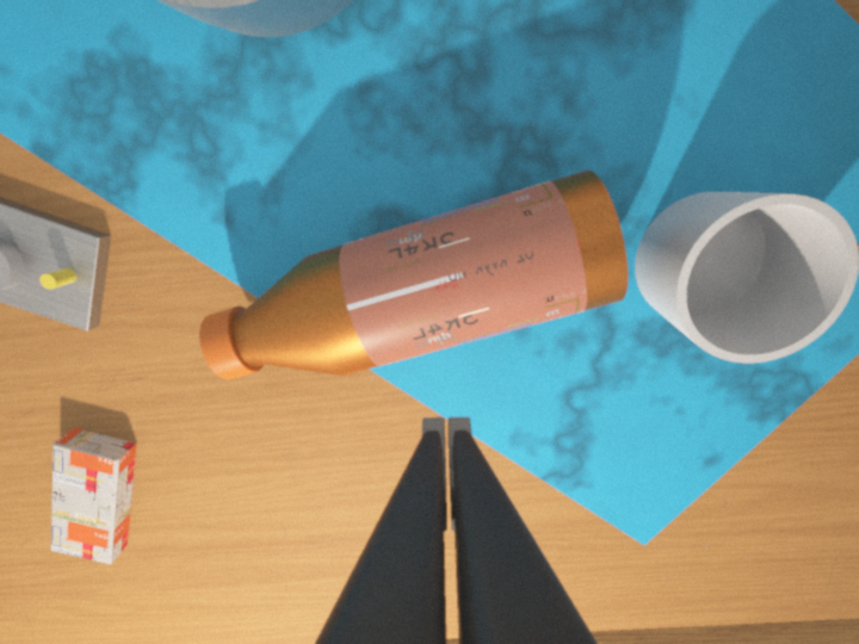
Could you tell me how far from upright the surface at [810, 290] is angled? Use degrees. 2°
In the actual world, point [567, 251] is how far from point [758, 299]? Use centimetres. 10.9 centimetres
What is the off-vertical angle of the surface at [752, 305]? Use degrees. 3°
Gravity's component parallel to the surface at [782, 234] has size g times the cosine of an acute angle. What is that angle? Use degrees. 3°
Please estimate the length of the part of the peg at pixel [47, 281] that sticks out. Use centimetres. 1.2 centimetres
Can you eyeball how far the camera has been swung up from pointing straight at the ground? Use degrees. 19°
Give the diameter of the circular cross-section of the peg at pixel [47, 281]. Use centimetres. 0.7 centimetres
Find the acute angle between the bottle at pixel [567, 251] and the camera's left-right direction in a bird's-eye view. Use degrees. 17°
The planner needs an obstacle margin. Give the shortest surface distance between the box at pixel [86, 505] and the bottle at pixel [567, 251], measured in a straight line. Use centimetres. 9.3 centimetres
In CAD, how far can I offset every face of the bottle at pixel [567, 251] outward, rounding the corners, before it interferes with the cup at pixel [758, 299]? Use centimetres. 1.8 centimetres
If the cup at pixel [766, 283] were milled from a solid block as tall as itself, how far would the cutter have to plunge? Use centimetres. 4.4 centimetres
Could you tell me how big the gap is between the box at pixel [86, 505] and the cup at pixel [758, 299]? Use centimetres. 27.4 centimetres
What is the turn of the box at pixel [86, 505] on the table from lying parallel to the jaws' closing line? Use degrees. 72°
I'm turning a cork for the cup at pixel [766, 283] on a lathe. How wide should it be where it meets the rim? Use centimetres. 5.7 centimetres
